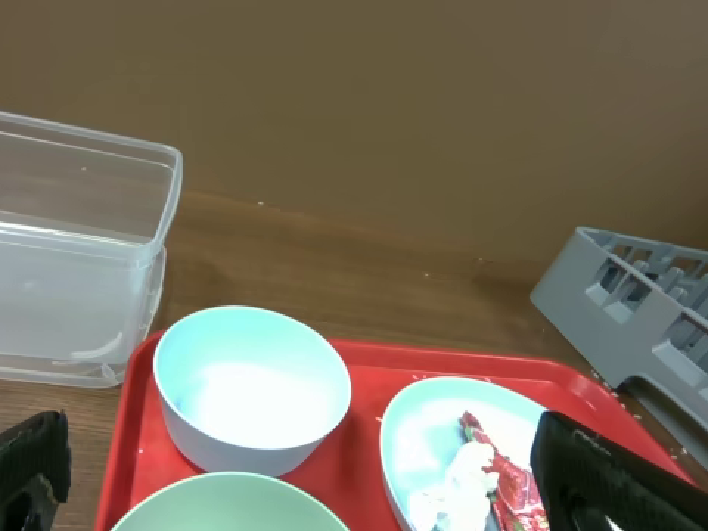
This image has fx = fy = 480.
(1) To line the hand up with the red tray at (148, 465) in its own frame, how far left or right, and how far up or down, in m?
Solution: 0.088 meters to the left; 0.145 meters down
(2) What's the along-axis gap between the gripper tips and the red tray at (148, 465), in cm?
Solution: around 12.0 centimeters
